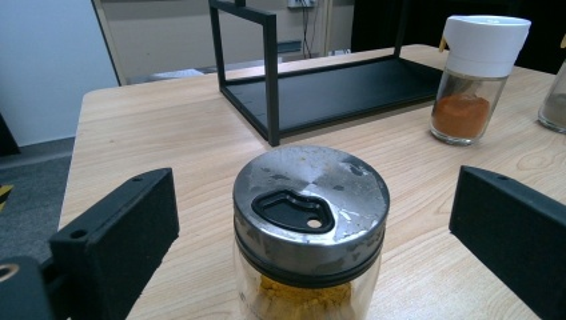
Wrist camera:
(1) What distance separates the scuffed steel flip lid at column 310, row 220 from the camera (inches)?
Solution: 4.0 in
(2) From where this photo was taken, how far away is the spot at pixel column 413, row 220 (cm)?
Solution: 22.8 cm
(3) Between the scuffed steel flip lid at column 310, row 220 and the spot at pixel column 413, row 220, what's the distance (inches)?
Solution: 6.2 in
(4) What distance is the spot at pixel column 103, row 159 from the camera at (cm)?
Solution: 30.5 cm
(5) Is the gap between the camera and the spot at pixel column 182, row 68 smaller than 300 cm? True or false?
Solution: true
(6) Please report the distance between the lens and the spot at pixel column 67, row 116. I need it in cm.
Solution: 145.8 cm
